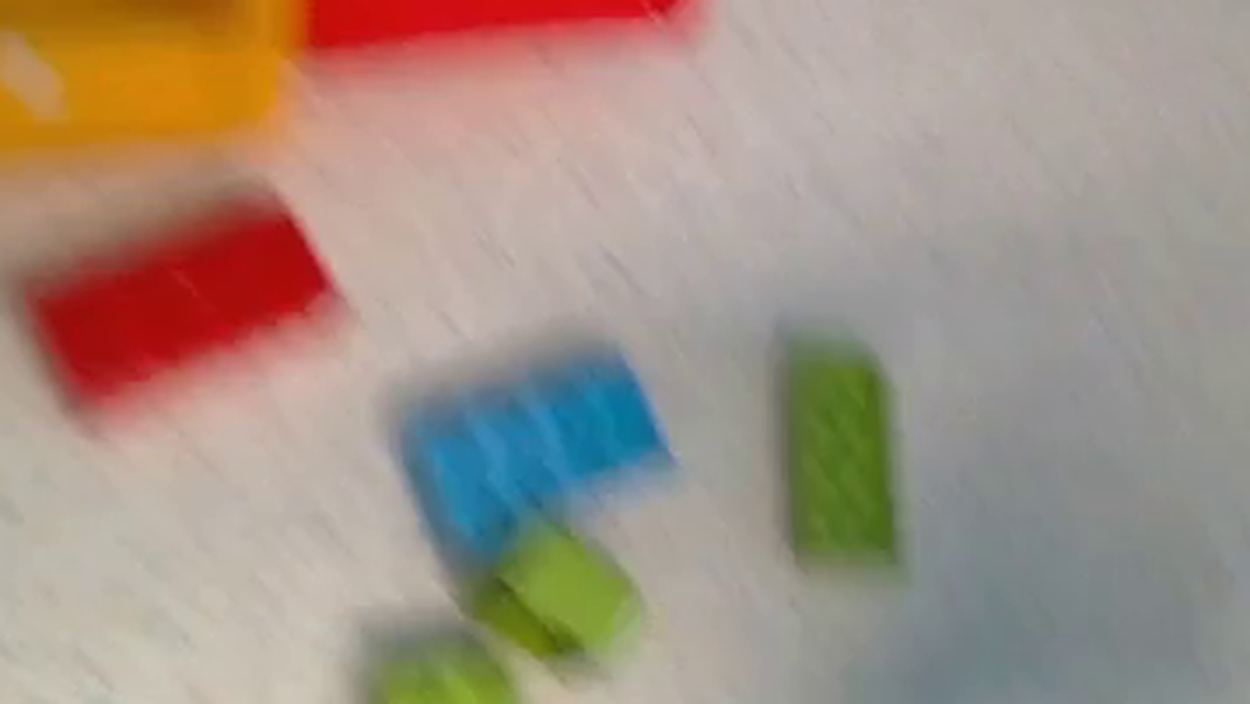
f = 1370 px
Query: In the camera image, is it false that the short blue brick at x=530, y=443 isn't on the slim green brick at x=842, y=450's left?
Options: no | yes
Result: yes
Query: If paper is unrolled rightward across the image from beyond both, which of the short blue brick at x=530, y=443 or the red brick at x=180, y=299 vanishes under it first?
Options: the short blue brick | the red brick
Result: the red brick
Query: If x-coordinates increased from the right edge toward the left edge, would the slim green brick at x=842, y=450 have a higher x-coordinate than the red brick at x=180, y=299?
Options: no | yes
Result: no
